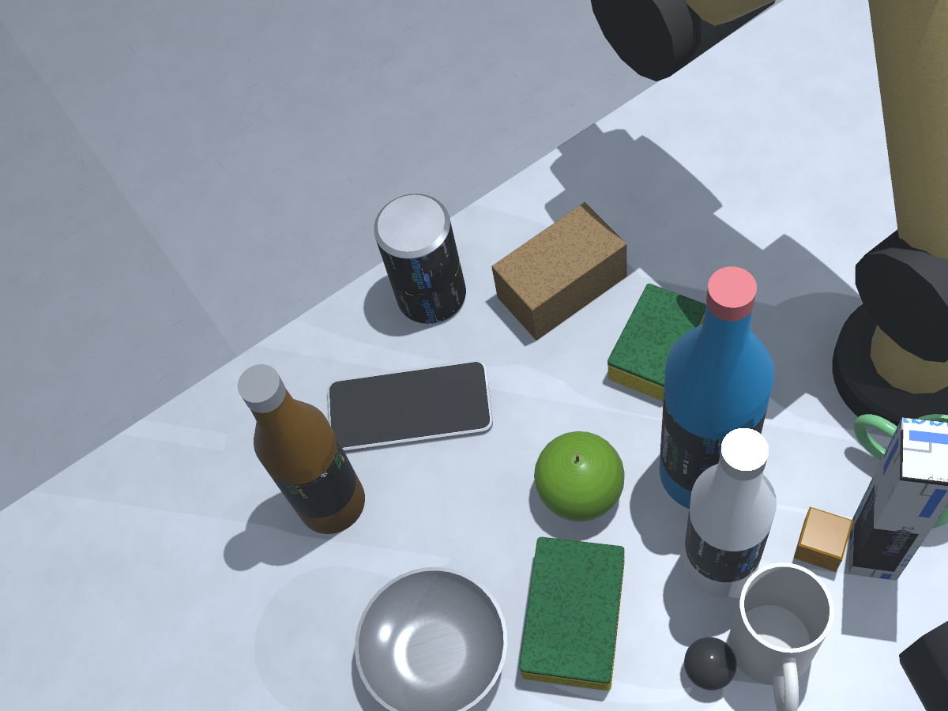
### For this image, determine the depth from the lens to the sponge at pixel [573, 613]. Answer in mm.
926 mm

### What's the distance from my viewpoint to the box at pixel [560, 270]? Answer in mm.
1044 mm

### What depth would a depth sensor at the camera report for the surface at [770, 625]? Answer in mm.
932 mm

